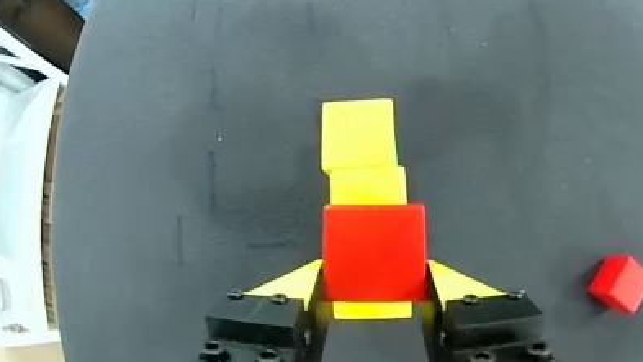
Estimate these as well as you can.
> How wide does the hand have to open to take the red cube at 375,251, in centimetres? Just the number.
3.3
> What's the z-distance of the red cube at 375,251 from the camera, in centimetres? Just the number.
10.5
